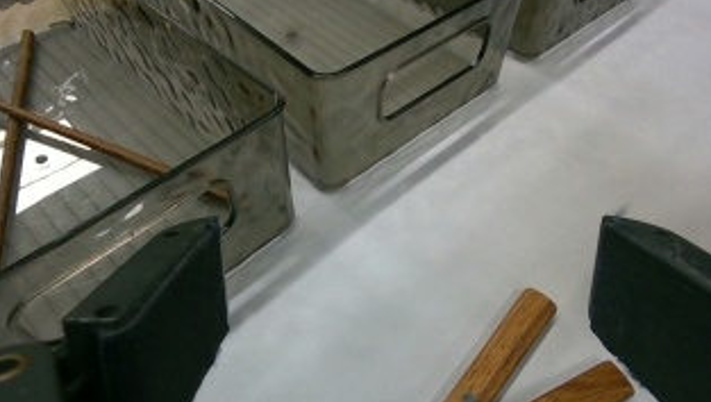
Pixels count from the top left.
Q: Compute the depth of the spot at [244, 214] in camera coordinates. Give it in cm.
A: Maybe 21.4 cm.
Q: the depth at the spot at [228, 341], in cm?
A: Somewhere near 21.2 cm.
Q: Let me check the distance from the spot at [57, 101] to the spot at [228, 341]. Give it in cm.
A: It comes to 20.1 cm.
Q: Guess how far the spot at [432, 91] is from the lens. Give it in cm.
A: Close to 27.0 cm.
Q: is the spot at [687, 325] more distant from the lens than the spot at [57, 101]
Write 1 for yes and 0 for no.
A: 0
